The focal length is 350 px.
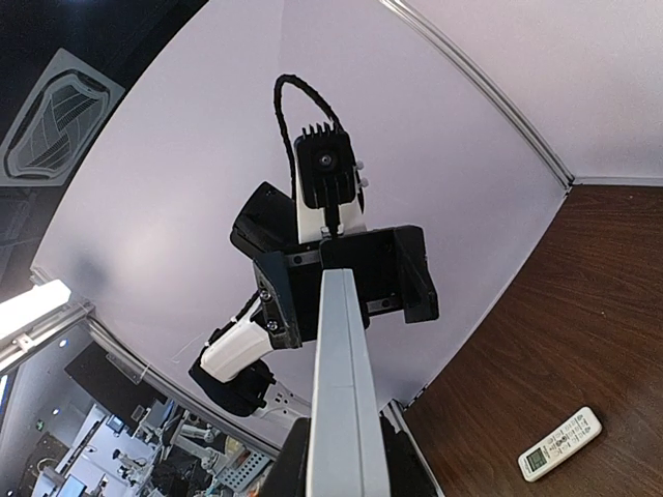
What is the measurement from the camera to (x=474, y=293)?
784 mm

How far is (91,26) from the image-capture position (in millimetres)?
1615

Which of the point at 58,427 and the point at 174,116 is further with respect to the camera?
the point at 58,427

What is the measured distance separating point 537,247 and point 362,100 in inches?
20.33

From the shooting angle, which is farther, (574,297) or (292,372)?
(292,372)

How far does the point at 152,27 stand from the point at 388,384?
3.086 metres

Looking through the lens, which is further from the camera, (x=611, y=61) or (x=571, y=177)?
(x=571, y=177)

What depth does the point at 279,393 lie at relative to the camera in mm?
546

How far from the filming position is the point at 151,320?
0.694 meters

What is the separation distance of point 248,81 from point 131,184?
327 millimetres

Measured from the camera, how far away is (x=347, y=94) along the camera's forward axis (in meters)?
0.689

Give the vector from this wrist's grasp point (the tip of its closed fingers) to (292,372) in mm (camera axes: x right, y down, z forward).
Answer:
(-102, 234, 674)

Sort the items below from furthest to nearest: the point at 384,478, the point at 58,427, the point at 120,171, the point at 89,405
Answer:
the point at 89,405
the point at 58,427
the point at 120,171
the point at 384,478

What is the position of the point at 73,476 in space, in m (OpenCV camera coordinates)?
(-2.396, 2.098, 2.073)

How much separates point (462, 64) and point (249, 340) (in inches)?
28.53

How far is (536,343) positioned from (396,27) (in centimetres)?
72.3

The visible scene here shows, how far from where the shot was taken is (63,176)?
6.588 feet

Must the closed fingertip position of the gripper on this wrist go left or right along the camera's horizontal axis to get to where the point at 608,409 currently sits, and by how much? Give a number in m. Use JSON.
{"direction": "right", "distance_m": 0.380}

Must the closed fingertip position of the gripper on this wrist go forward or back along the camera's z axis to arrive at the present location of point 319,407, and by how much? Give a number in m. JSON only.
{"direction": "back", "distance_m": 0.018}

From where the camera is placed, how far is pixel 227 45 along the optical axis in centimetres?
63.4

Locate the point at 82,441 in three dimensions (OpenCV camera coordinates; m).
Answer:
(-2.662, 2.048, 2.607)

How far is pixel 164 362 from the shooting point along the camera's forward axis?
71.0 cm

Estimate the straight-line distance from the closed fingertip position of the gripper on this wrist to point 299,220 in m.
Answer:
0.181

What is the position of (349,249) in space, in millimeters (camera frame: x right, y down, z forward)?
(9, 2, 231)

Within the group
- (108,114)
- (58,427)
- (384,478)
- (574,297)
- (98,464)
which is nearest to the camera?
(384,478)

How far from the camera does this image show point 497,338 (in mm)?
659

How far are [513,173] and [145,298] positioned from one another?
2.945ft
